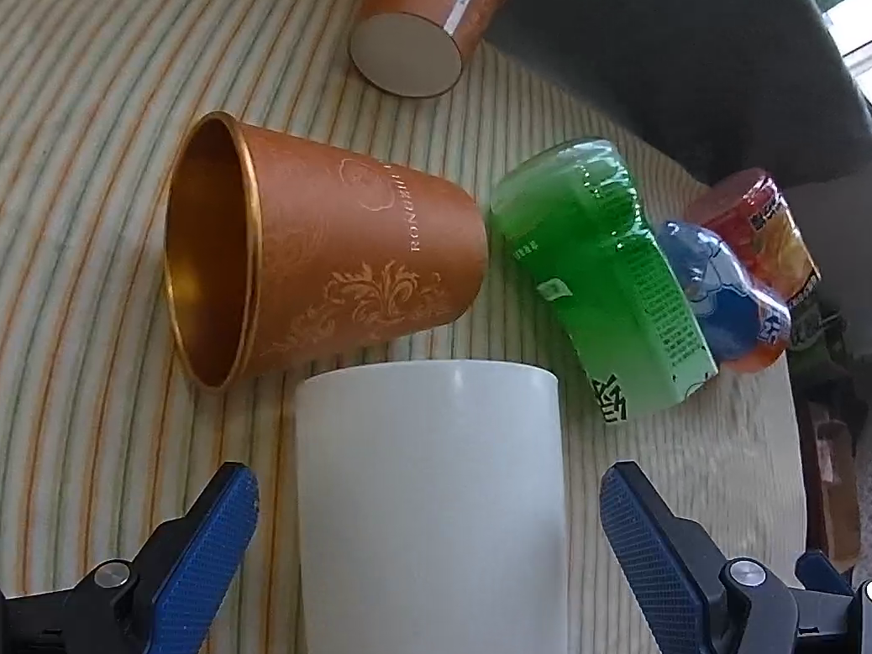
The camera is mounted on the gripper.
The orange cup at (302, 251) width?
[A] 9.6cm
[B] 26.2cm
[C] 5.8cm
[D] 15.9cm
C
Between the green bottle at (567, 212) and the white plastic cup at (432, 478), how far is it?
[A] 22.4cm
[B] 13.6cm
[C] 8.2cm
B
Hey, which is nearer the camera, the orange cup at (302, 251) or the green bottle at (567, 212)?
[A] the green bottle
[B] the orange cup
B
